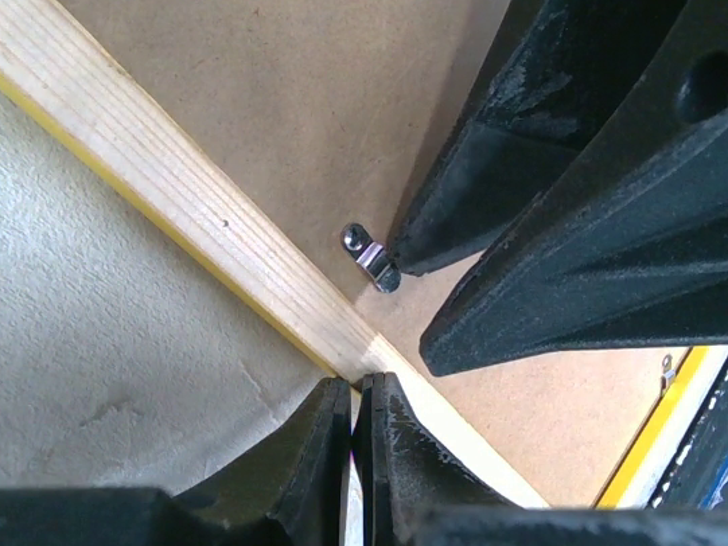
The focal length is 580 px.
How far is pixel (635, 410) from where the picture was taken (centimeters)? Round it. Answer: about 26 centimeters
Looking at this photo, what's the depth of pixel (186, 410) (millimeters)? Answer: about 140 millimeters
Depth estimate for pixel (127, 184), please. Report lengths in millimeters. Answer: about 103 millimeters
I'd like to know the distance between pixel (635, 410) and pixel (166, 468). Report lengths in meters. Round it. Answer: about 0.21 meters
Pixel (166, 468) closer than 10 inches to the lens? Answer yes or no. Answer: yes
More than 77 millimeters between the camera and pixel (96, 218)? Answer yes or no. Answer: yes
